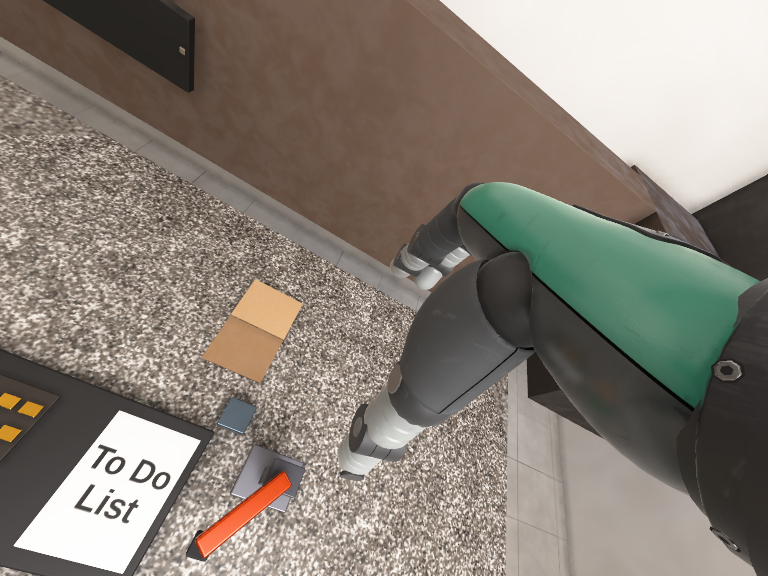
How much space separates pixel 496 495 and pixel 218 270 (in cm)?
84.3

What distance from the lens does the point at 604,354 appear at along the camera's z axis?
0.065 meters

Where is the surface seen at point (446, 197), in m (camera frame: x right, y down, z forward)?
(0.147, -0.213, 0.734)

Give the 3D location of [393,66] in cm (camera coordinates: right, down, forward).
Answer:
(1.7, -39.8, 56.2)

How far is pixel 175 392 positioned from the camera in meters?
0.553

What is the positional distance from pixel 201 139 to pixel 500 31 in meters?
0.736

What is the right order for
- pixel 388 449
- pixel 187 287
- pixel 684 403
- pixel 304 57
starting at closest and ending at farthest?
pixel 684 403 → pixel 388 449 → pixel 304 57 → pixel 187 287

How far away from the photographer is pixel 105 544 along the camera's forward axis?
42.1 cm

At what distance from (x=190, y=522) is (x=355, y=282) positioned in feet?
1.887

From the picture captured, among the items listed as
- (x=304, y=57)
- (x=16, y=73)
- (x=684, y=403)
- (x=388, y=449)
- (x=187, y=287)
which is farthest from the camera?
(x=16, y=73)

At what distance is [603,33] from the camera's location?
0.619m

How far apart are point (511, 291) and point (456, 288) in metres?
0.018

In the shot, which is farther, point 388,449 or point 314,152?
point 314,152

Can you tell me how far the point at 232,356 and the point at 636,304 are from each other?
66.9 centimetres

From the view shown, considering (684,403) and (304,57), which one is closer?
(684,403)

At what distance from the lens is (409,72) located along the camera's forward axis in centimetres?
56.3

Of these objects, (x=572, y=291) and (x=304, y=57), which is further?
(x=304, y=57)

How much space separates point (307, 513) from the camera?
56.3cm

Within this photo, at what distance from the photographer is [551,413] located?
2.233m

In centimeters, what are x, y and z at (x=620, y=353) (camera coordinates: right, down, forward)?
(4.7, 1.3, 6.3)

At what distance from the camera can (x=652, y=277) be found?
0.213 feet

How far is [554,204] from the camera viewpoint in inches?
3.97

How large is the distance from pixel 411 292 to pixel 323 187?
139.3cm
